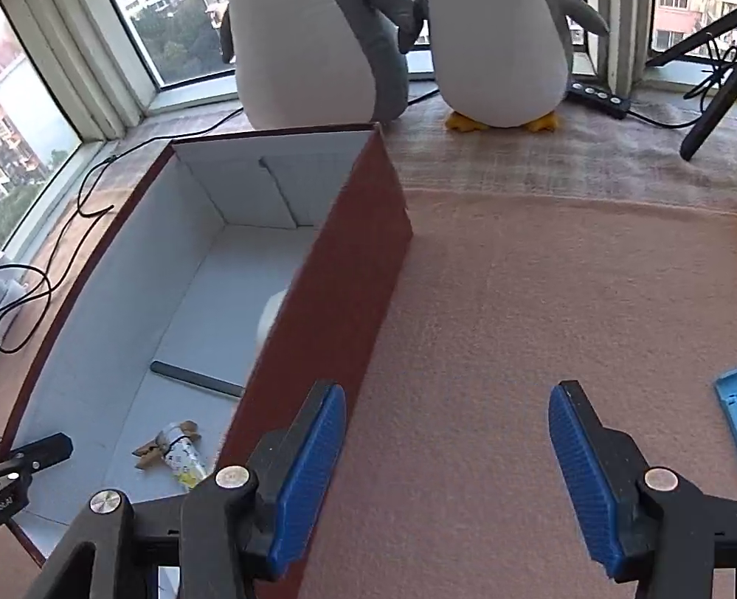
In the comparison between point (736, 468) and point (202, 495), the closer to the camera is point (202, 495).
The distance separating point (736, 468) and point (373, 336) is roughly 23.8 cm.
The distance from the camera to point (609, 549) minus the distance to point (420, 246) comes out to -26.8 cm.
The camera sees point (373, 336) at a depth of 29.2 cm.
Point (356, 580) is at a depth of 21.8 cm.
